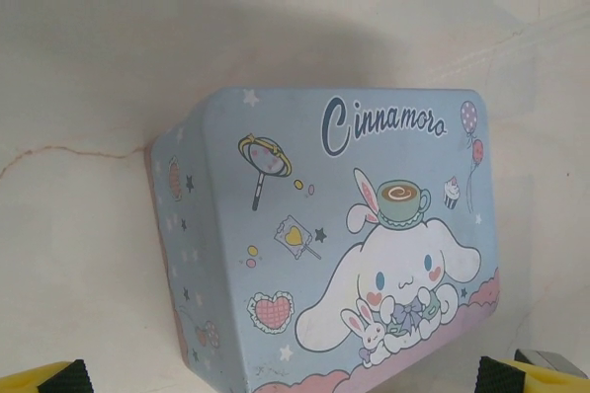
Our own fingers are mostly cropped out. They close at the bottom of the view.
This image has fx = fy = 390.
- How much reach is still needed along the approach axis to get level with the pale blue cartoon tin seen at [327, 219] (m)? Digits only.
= 0.070
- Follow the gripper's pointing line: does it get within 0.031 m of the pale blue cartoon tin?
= yes
